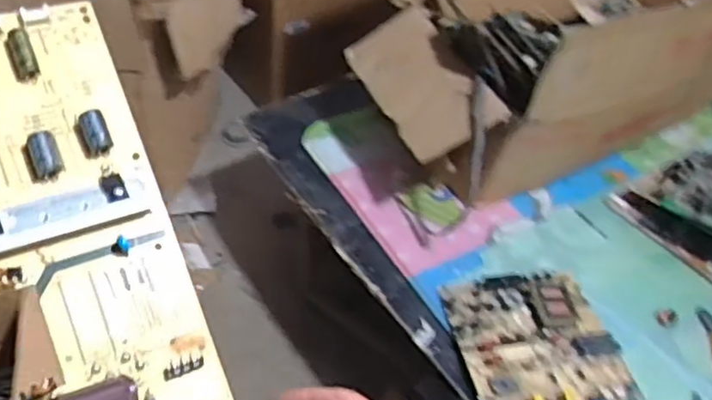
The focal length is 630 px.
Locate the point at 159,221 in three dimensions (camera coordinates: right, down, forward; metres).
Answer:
(-0.104, 0.011, 0.322)

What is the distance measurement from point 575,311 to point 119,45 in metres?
0.77

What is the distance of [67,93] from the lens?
1.046 feet

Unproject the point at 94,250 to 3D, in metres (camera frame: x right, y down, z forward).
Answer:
(-0.131, 0.025, 0.304)

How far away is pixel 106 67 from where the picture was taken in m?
0.33

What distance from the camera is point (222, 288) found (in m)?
1.11

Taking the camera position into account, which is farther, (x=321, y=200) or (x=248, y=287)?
(x=248, y=287)

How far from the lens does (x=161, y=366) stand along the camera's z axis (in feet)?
0.99

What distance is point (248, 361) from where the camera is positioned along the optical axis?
3.265 feet

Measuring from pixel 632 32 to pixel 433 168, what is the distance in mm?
288

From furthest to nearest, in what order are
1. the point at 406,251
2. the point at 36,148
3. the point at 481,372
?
1. the point at 406,251
2. the point at 481,372
3. the point at 36,148

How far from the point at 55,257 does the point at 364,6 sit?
3.434ft

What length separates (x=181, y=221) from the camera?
119.4cm

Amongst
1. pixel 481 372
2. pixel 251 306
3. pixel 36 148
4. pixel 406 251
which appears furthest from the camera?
pixel 251 306

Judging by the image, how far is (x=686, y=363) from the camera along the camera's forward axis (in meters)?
0.78

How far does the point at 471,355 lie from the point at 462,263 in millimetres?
134

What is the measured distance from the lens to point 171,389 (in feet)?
0.99

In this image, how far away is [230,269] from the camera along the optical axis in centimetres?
114.0

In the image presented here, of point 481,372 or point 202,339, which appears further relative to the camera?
point 481,372

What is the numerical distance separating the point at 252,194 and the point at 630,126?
722mm

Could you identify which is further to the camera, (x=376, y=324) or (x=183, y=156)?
(x=183, y=156)

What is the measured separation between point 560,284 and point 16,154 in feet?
2.24

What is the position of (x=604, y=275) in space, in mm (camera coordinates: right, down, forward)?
(310, 96, 848)
